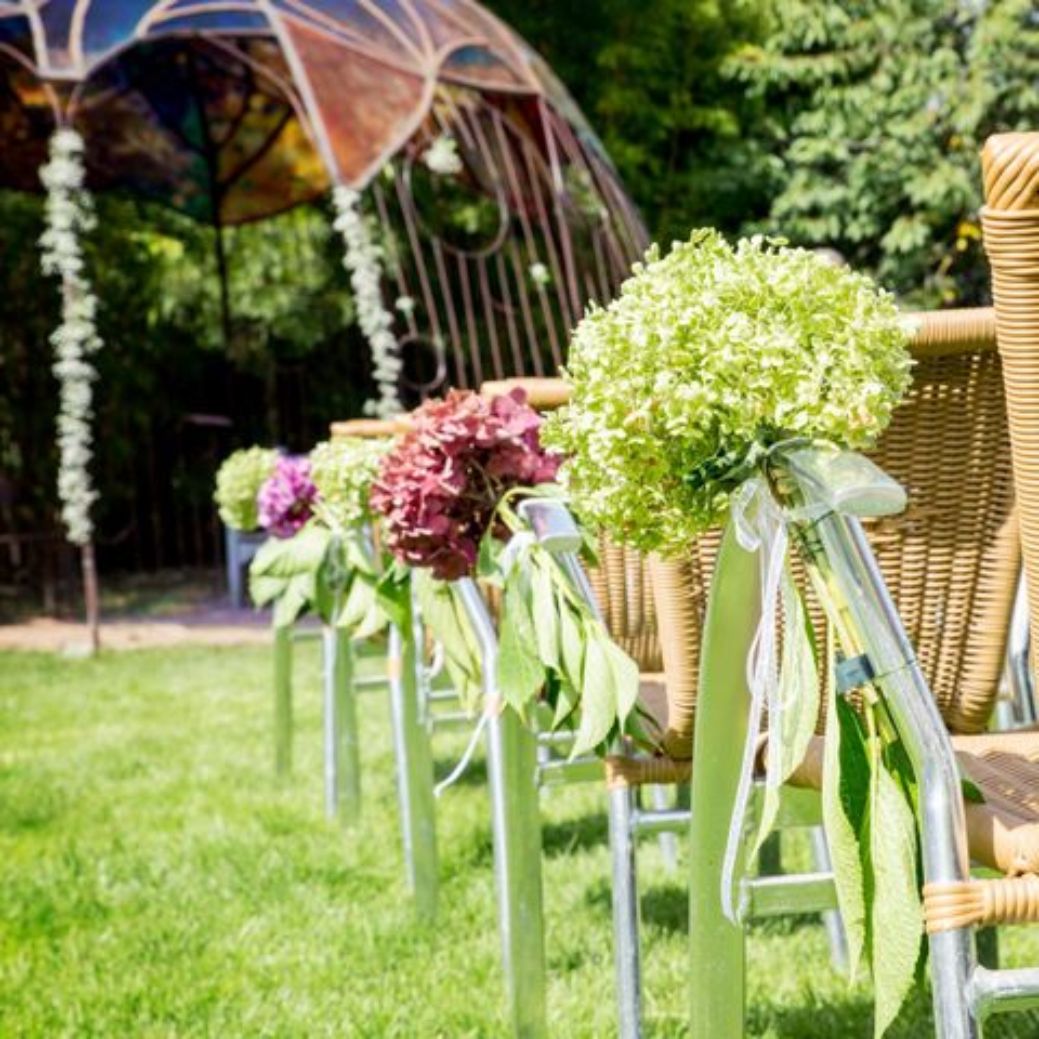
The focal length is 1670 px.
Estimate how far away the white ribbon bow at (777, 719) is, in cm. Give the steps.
Edges: (757, 478), (743, 918)
Real size ≈ 32.2 cm
Size in pixels = √((757 − 743)² + (918 − 478)²) = 440 px
Depth = focal length × real size ÷ size in pixels = 1670 × 32.2 ÷ 440 = 122.2 cm
